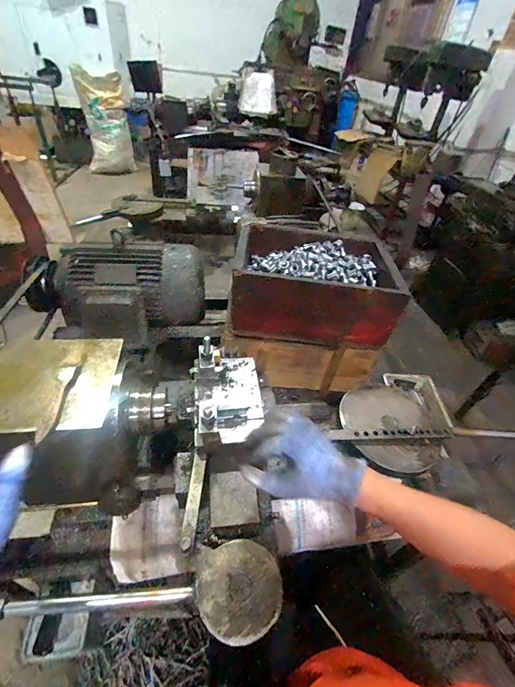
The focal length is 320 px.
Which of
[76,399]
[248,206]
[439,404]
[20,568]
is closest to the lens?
[76,399]

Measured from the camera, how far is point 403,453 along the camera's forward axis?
1.902 feet

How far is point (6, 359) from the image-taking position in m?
0.45

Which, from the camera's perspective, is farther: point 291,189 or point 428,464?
point 291,189

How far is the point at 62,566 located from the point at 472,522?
0.63 meters

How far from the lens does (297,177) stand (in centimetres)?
124.9

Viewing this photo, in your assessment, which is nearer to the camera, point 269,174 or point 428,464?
point 428,464

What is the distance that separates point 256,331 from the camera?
28.56 inches

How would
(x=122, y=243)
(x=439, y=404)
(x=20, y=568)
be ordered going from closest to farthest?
(x=20, y=568), (x=122, y=243), (x=439, y=404)

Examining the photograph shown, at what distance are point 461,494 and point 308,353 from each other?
0.42 metres

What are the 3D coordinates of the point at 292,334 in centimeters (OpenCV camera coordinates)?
(7.9, -2.1, 73.2)

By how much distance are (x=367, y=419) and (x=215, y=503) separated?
318 millimetres

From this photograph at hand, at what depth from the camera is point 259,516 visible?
18.27 inches

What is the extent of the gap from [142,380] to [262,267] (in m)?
0.38

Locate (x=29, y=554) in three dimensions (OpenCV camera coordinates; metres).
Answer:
(-0.381, 0.353, 0.541)

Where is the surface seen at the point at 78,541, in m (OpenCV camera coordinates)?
(-0.305, 0.338, 0.554)

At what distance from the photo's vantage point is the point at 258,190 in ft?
4.19

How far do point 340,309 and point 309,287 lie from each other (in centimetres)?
8.4

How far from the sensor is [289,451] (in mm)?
358

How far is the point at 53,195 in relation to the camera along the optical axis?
2.551 ft

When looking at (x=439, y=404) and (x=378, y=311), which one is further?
(x=439, y=404)

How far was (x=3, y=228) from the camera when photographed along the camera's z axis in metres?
0.84

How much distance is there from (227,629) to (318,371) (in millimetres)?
535
